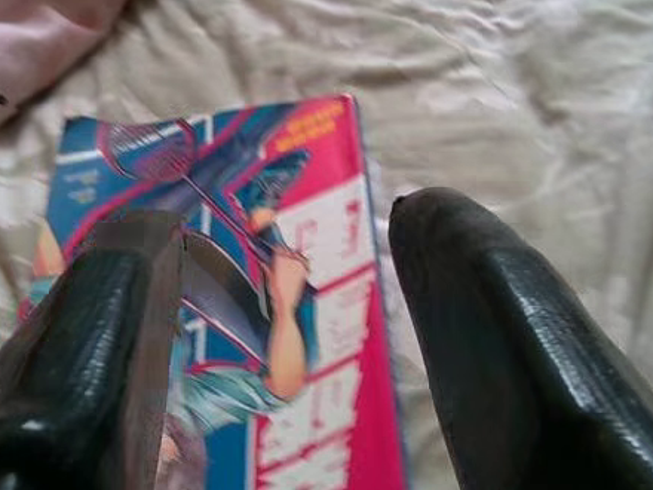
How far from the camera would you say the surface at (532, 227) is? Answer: Approximately 25.3 cm
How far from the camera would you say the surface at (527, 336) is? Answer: Approximately 6.3 cm
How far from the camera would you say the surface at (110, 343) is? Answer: Approximately 6.0 cm
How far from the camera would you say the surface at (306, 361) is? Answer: Approximately 22.0 cm
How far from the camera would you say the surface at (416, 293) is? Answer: Approximately 9.8 cm
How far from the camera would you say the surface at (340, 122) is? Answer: Approximately 28.4 cm
